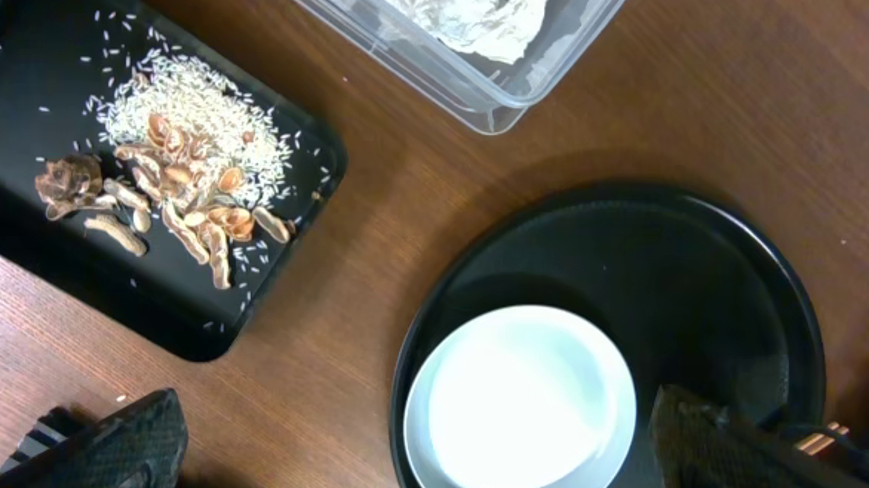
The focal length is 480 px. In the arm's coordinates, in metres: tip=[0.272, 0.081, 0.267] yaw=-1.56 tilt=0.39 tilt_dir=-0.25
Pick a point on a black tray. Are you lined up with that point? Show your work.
Black tray: pixel (21, 71)
Going straight down, the gripper lands at: (383, 256)
Error right in the picture ~ -0.250 m
Error up in the picture ~ 0.129 m
Picture right, in the arm's axes = (cos(yaw), sin(yaw)) = (cos(-1.56), sin(-1.56)) = (0.011, -1.000)
Picture up, in the arm's axes = (-sin(yaw), cos(yaw)) = (1.000, 0.011)
Move = error right * picture right + error up * picture up = -0.250 * (0.011, -1.000) + 0.129 * (1.000, 0.011) = (0.126, 0.251) m
Target = tip + move = (0.272, 0.081) + (0.126, 0.251) = (0.398, 0.332) m
Length of the move = sqrt(0.126**2 + 0.251**2) = 0.281 m
Lined up (within 0.02 m)? 0.281 >= 0.02, so no
